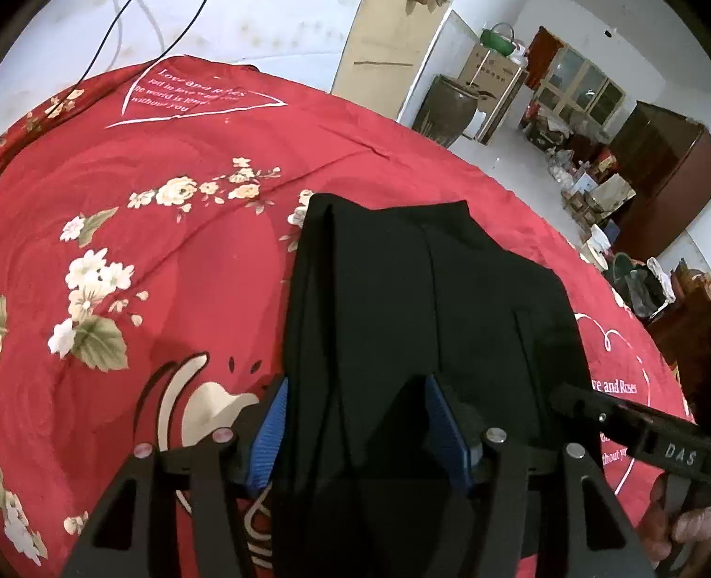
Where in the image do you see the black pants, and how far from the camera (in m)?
(421, 304), 0.133 m

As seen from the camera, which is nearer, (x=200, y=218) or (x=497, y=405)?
(x=497, y=405)

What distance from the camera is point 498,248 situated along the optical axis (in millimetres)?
187

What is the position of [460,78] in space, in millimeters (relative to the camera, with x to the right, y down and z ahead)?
(925, -1892, 1927)

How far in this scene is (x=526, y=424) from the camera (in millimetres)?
120

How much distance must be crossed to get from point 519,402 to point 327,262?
127 mm

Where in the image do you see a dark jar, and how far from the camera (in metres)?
(447, 106), 1.436 metres

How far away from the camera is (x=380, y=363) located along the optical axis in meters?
0.114

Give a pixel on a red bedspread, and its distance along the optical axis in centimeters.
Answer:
(142, 225), 13.7 centimeters

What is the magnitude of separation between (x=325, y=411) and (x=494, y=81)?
2.777 metres

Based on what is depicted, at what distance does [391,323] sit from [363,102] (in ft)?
3.754

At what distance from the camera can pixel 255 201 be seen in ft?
0.564

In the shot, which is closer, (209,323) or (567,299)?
(209,323)

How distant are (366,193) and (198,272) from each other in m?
0.130

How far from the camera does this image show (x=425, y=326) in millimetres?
128

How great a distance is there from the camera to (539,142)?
3355 mm

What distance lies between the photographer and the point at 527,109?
3.242 metres

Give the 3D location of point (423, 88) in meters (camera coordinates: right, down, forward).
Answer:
(0.413, -1.229, 1.408)

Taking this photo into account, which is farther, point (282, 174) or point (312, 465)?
point (282, 174)

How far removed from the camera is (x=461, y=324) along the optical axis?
137 mm
